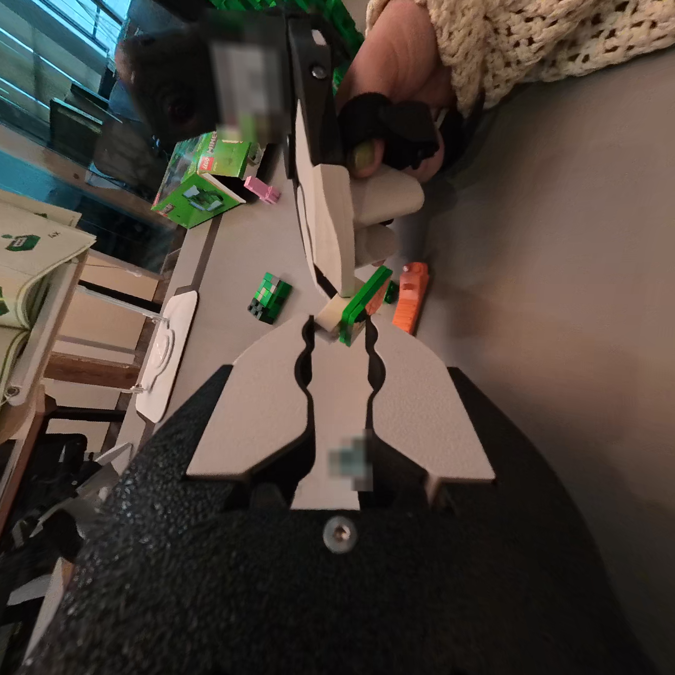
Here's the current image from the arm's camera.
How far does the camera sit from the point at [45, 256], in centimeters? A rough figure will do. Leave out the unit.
37
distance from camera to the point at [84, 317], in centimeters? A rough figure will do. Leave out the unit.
301
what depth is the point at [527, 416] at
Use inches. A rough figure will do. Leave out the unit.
5
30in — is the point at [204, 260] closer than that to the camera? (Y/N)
Y
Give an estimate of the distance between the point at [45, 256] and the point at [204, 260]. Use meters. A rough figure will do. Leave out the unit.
0.20
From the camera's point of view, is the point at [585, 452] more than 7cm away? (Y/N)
Y
